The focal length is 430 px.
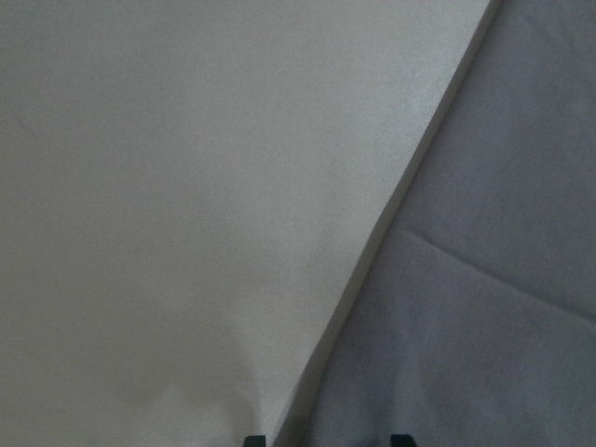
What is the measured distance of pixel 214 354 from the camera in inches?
6.24

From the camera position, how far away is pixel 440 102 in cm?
18.9

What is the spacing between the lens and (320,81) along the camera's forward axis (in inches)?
6.95

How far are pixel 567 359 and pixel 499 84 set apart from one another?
128 millimetres

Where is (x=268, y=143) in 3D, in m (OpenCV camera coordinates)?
(-0.012, -0.032, 0.169)

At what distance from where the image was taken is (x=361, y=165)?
0.584ft

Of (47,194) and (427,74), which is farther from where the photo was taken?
(427,74)

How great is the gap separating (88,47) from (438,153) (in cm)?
14.3

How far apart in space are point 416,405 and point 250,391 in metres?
0.067

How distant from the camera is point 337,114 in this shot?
177mm

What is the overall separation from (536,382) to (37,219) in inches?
8.25

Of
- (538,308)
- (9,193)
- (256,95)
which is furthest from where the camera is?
(538,308)

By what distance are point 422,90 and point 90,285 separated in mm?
153

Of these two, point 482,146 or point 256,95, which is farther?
point 482,146

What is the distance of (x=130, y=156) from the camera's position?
15.7 centimetres

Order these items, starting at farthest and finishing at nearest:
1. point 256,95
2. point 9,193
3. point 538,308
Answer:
point 538,308
point 256,95
point 9,193

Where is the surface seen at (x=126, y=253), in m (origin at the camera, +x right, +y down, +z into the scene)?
(-0.061, 0.010, 0.154)

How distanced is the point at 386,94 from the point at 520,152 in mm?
68

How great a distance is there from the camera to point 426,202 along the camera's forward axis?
0.598 ft

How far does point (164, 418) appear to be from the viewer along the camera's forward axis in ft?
0.502

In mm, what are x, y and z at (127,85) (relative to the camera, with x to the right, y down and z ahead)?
(-63, -52, 158)

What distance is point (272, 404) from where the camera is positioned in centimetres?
16.2
